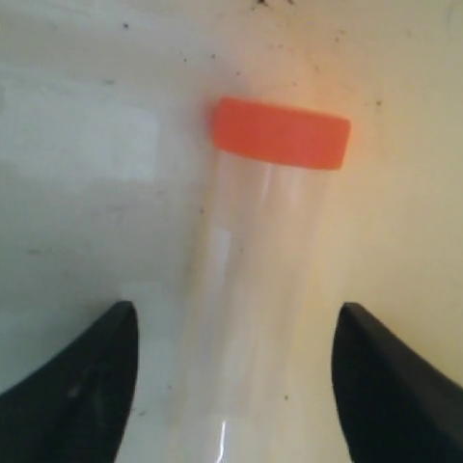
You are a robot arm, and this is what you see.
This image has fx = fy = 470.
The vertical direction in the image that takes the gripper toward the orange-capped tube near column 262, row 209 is up.
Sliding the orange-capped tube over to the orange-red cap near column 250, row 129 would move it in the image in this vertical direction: up.
